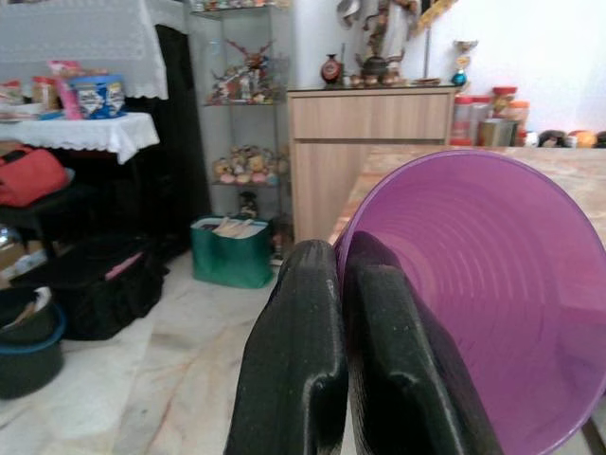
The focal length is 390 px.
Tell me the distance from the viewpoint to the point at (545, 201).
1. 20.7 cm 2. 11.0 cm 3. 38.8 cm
2
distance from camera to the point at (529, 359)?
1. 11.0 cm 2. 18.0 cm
1
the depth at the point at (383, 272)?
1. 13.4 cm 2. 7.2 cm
2
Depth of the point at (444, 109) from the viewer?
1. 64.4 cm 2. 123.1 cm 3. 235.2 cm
2
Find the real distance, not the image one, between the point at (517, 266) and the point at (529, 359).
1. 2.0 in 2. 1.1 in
2
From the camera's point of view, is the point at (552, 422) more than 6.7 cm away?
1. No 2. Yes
2
